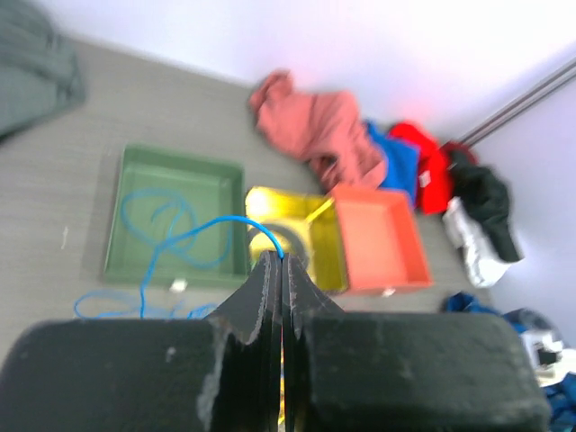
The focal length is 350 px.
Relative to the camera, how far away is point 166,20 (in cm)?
59.9

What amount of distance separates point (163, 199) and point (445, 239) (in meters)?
0.63

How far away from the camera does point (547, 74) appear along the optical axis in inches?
30.76

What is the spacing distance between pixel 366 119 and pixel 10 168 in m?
0.71

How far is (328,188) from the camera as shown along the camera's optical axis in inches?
27.09

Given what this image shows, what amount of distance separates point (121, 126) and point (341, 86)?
458 millimetres

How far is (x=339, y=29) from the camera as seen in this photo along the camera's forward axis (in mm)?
642

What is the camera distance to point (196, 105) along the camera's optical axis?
0.66 metres

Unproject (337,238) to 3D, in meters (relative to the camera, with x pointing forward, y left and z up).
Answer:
(0.620, -0.086, -0.037)

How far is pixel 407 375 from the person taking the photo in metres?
0.03

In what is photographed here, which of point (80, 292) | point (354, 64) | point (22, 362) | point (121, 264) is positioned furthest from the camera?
point (354, 64)

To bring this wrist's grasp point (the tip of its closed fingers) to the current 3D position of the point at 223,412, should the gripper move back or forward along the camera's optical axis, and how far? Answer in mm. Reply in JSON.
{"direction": "back", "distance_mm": 114}

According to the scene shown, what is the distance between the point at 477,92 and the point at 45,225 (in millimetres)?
896

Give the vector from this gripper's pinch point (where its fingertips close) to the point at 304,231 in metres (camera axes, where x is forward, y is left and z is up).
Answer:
(0.508, -0.033, -0.007)

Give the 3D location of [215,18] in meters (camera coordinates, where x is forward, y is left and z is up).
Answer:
(0.605, 0.126, 0.344)

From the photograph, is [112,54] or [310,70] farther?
[310,70]

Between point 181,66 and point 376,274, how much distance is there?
0.55 meters

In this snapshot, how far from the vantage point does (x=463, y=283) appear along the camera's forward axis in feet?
2.58

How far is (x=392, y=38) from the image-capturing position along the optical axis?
66.8cm

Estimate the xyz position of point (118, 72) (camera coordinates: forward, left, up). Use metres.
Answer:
(0.614, 0.299, 0.255)

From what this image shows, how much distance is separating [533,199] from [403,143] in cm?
33.2

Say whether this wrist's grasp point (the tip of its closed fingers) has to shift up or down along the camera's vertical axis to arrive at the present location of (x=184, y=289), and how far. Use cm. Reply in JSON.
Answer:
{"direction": "down", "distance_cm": 8.5}

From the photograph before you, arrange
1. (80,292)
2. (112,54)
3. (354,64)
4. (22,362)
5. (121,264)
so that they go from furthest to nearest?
(354,64)
(112,54)
(121,264)
(80,292)
(22,362)

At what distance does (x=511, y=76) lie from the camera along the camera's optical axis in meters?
0.78

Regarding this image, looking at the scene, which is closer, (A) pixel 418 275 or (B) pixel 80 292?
(B) pixel 80 292

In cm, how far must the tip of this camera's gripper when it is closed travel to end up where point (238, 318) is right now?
7.1

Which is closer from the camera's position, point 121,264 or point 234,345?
point 234,345
